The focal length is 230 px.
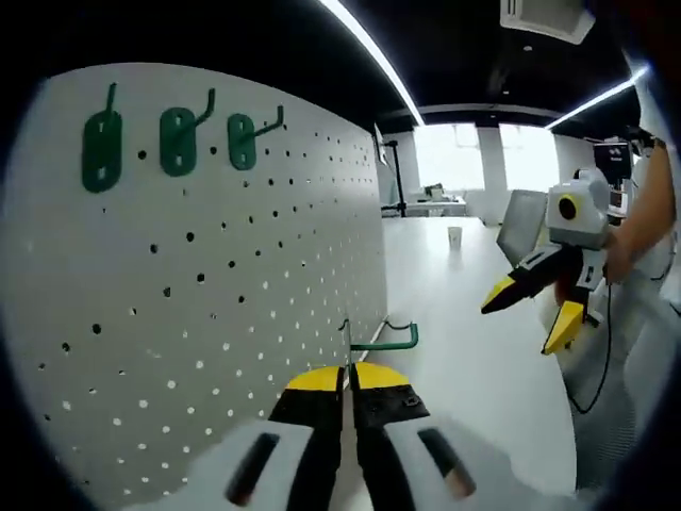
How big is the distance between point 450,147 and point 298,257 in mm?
5752

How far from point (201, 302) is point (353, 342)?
0.249 meters

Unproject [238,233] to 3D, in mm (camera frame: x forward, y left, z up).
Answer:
(144, 72, 19)

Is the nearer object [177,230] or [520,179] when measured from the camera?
[177,230]

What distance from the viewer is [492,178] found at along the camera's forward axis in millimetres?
4387

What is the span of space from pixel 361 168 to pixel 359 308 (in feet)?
0.697

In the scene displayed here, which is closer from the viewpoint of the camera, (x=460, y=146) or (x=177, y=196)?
(x=177, y=196)

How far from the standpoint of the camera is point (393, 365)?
0.333 metres

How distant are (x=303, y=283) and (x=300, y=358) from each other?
7.6cm

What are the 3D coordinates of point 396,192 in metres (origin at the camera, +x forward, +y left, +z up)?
(2.144, -0.530, 0.684)

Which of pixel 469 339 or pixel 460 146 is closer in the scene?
pixel 469 339

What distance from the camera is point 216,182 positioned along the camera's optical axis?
12.3cm

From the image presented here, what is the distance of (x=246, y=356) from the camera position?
14.9 cm

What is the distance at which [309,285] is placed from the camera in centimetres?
22.0

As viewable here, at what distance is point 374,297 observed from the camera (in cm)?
39.3

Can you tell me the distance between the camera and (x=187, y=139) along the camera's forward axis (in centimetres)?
9.7

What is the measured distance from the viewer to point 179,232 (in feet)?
0.339

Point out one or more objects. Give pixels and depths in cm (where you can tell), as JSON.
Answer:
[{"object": "white pegboard", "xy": [213, 298], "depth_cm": 12.6}, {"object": "white table", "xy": [468, 351], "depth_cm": 32.2}, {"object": "green hook assembly", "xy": [389, 345]}]
